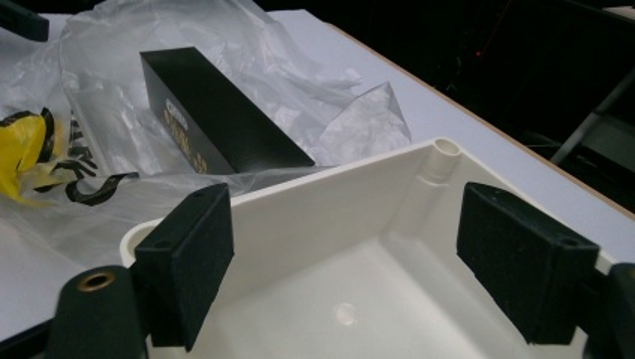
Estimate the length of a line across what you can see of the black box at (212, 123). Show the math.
Real span ~ 6.3 cm
Edge pixels: (184, 153), (241, 93)
Apparent span = sqrt((241 - 184)**2 + (153 - 93)**2) = 83 px
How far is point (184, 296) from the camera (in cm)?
6.7
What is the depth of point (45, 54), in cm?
27.5
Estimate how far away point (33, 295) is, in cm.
17.1
